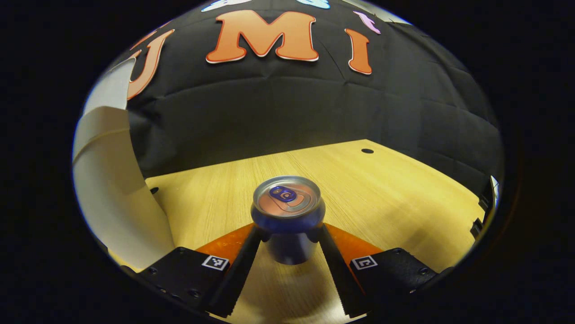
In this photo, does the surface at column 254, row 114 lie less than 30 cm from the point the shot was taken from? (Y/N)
N
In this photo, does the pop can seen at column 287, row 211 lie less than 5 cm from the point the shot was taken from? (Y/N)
N
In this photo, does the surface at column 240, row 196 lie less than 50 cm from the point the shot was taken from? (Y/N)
Y
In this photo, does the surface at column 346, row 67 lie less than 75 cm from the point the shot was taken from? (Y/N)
Y
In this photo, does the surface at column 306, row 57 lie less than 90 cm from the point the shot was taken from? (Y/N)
Y
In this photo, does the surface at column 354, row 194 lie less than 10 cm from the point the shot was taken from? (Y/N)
N
